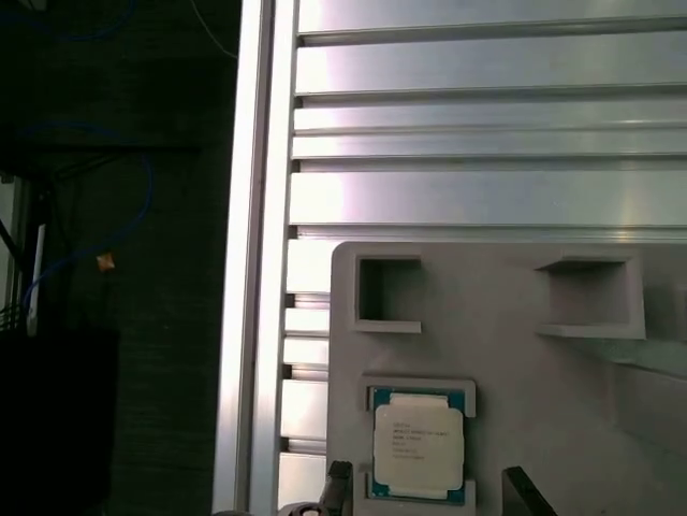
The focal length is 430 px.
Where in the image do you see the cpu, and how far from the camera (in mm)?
(419, 443), 207 mm

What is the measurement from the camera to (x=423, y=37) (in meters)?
0.250

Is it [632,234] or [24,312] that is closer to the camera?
[632,234]

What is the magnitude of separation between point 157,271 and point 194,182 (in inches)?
9.77

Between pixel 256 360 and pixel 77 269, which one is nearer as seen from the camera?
pixel 256 360

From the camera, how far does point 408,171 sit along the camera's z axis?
242 millimetres

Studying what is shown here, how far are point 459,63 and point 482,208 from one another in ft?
0.280

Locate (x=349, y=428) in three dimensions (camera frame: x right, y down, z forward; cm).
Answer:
(0.3, 8.7, 22.4)

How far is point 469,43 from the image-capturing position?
24.4 centimetres

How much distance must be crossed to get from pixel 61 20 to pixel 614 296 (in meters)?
1.561

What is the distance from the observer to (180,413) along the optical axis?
40.88 inches

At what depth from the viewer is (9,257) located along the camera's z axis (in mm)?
993

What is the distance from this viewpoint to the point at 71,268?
1.103 m

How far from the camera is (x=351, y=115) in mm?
250

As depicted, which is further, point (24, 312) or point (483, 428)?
point (24, 312)

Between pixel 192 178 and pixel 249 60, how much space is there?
91.0 cm

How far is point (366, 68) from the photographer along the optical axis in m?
0.250

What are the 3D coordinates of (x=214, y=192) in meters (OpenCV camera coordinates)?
(-0.332, -0.180, 1.087)
